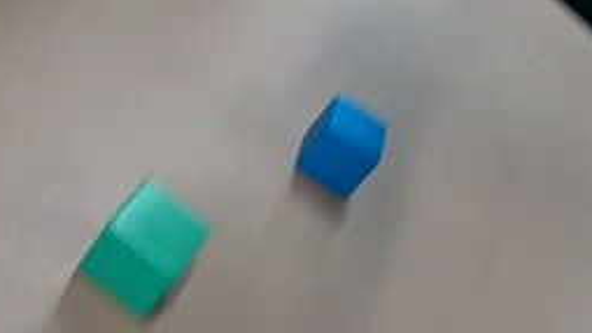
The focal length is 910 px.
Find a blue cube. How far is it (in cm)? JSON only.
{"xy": [339, 157], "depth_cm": 70.5}
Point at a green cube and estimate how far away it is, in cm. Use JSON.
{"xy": [143, 254], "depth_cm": 50.6}
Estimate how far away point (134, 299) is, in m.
0.530
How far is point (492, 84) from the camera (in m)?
1.041
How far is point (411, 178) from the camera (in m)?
0.806
